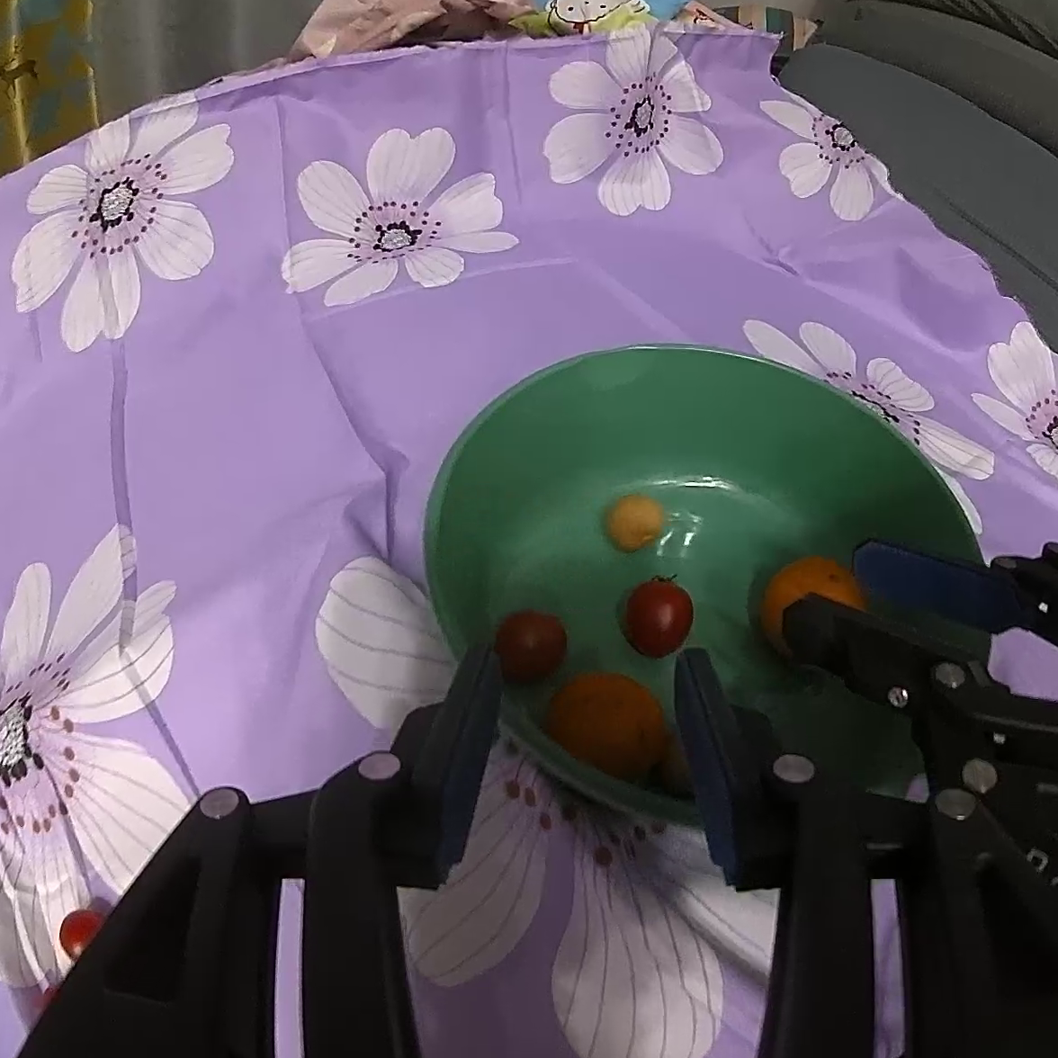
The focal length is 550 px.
[request] If you ran np.fliplr on the photo, which side would the purple flowered cloth at column 184, row 368 appear on, left or right?
[reply] Right
[request] Starting from the middle of the photo, should the arm slide left or right to touch the purple flowered cloth at column 184, row 368?
[reply] Left
